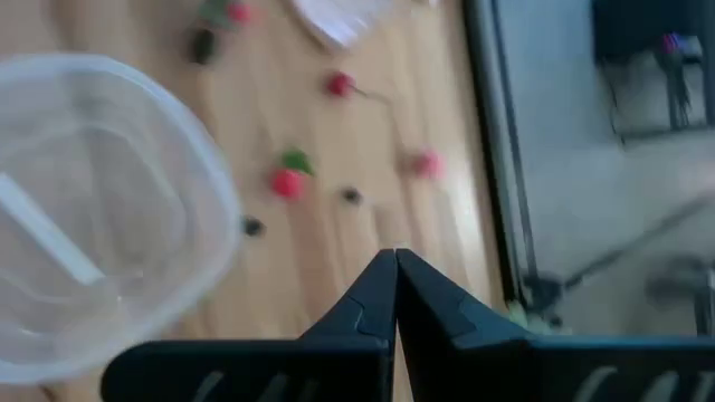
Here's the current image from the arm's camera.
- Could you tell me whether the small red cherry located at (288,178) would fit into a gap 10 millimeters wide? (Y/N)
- N
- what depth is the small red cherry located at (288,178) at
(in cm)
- around 32.0 centimeters
